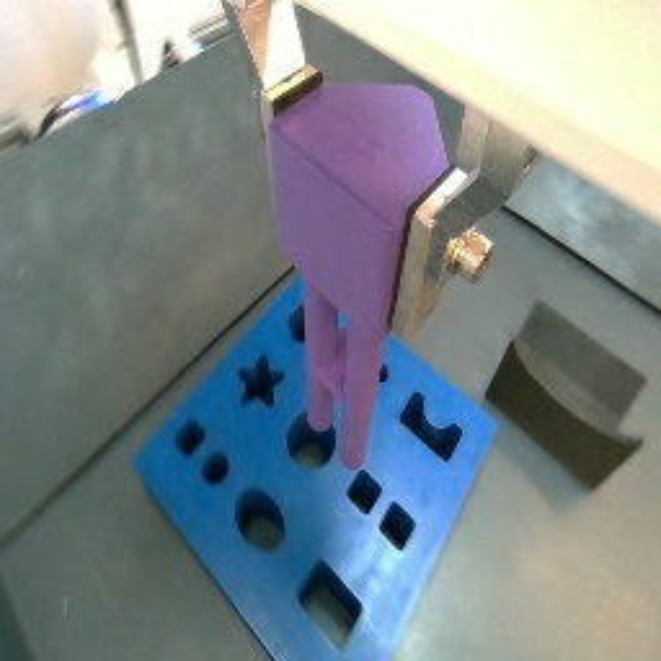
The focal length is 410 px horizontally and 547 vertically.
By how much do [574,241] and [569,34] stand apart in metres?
0.557

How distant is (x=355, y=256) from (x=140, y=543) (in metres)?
0.321

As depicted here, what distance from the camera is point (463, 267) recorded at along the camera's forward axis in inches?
4.96

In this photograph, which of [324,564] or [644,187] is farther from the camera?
[324,564]

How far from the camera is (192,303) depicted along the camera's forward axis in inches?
17.18

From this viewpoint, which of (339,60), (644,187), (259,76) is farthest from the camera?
(339,60)

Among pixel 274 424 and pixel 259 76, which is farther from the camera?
pixel 274 424

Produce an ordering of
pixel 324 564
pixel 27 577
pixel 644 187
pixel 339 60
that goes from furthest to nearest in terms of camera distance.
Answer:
pixel 339 60 → pixel 27 577 → pixel 324 564 → pixel 644 187

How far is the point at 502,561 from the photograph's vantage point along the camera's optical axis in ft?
1.165

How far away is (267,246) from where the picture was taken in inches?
19.23

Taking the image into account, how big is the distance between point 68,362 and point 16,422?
2.14 inches

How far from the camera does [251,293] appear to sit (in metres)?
0.479

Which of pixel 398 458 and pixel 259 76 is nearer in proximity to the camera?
pixel 259 76

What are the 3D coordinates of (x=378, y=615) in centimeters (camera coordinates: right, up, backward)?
(4.0, -15.2, -28.8)

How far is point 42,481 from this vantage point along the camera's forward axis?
14.27 inches

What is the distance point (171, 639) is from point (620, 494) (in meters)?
0.420

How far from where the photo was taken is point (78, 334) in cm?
37.6

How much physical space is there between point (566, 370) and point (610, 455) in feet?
0.323

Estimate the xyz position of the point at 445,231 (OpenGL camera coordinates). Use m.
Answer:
(0.035, 0.022, -0.117)

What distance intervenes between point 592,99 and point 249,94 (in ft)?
1.489

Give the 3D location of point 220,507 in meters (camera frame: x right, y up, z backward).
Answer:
(-0.082, -0.105, -0.323)

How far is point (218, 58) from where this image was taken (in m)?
0.435

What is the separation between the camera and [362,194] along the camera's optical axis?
0.124 m
